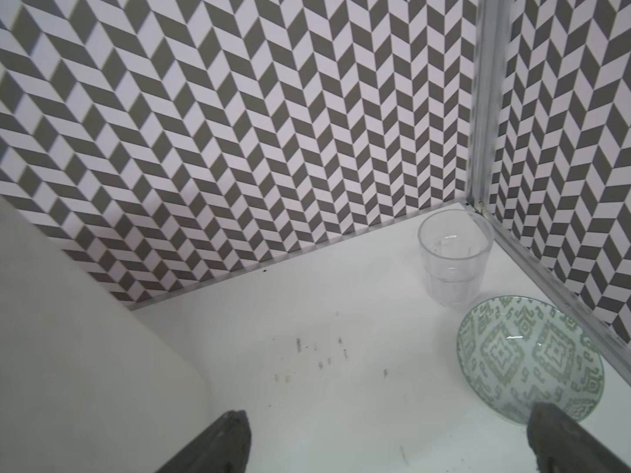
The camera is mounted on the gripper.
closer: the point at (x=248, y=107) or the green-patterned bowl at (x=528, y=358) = the green-patterned bowl at (x=528, y=358)
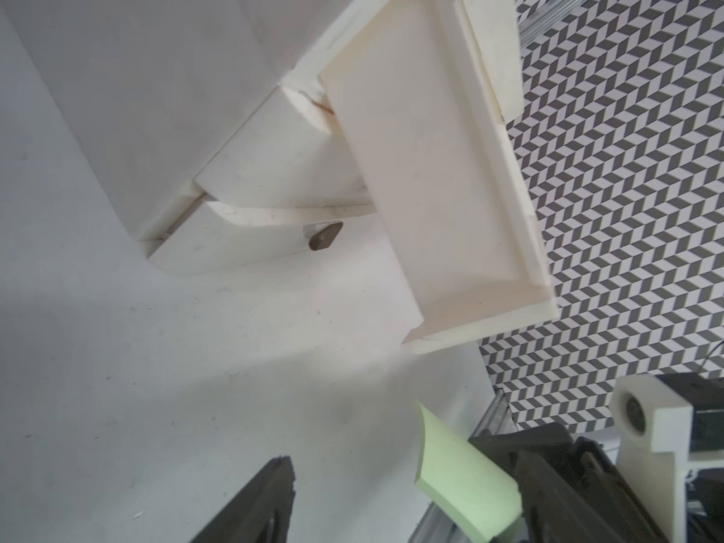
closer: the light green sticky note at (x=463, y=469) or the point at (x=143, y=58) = the light green sticky note at (x=463, y=469)
